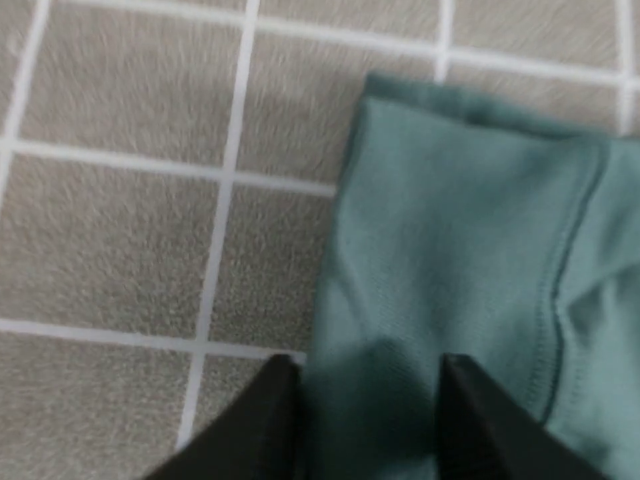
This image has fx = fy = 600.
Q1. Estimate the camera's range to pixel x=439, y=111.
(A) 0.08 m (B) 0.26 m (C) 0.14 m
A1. C

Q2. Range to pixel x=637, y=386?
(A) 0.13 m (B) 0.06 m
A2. A

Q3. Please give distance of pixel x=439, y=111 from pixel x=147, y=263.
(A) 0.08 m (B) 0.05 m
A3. A

